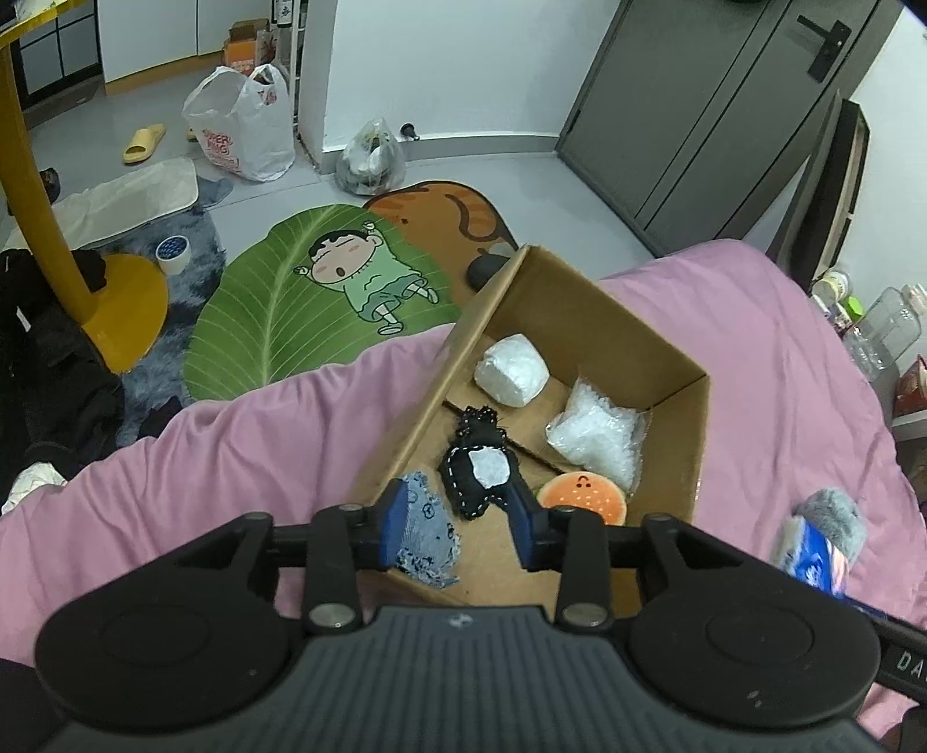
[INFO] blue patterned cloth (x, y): (429, 530)
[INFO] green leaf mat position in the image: (278, 302)
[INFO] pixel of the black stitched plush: (481, 464)
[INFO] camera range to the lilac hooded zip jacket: no lilac hooded zip jacket in view
